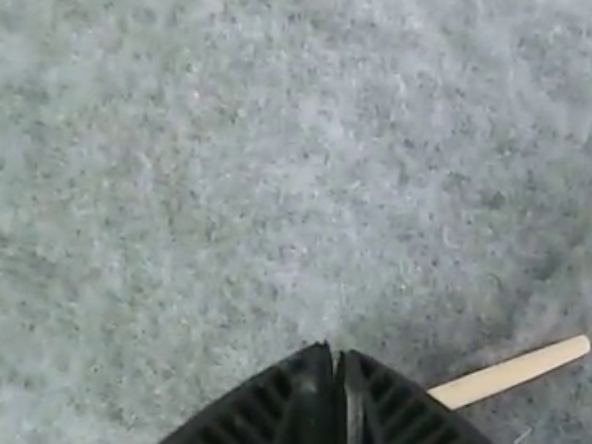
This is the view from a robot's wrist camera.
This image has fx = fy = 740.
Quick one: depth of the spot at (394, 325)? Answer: 159 mm.
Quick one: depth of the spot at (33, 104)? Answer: 162 mm.
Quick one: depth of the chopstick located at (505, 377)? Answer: 156 mm.
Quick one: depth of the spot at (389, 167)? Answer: 168 mm.
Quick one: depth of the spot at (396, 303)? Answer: 160 mm.
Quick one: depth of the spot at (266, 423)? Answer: 113 mm.
